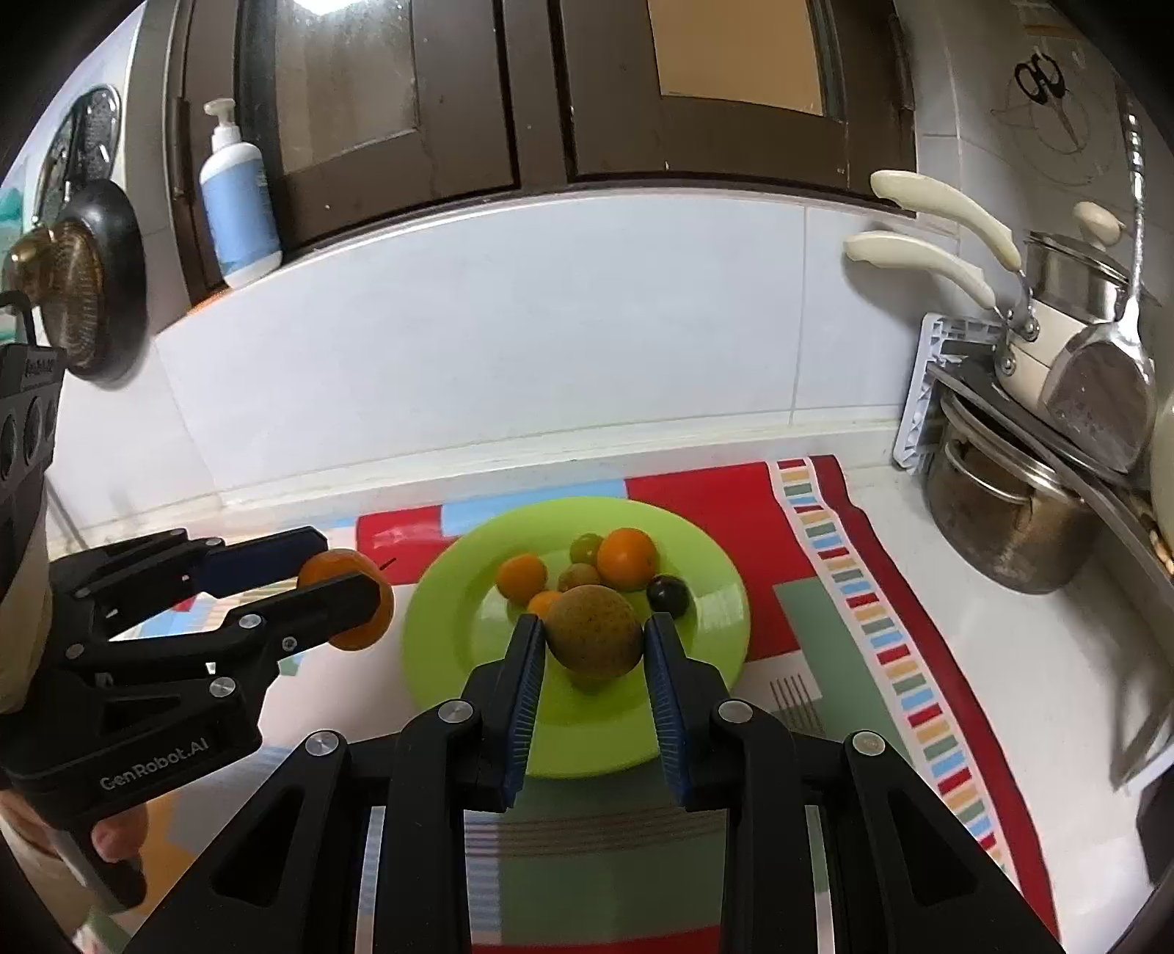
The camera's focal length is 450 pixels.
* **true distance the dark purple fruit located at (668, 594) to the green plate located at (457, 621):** 13.8 centimeters
